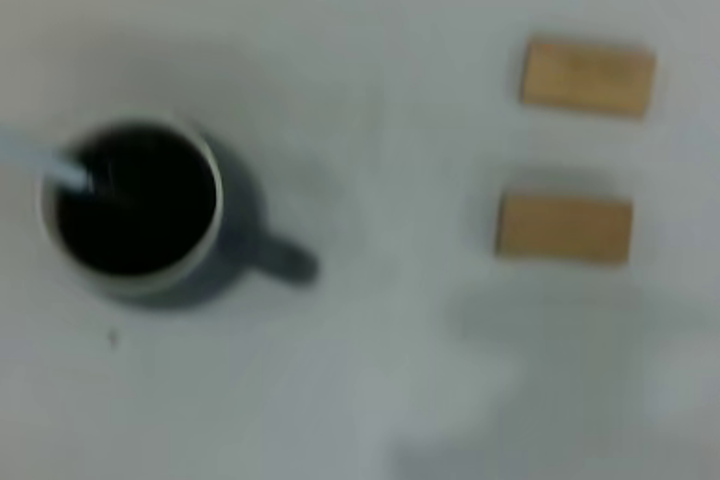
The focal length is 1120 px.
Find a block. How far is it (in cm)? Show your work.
Position in the image: (571, 228)
Endpoints: (500, 224), (630, 234)
Size in pixels = sqrt((630 - 500)^2 + (234 - 224)^2) = 130 px
Actual size: about 5.9 cm
Depth = focal length * actual size / size in pixels = 1120 * 5.9 / 130 = 50.8 cm
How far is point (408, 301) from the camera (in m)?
0.549
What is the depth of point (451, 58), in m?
0.556
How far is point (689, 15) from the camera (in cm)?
54.9
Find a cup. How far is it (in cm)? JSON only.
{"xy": [172, 235], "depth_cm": 54.3}
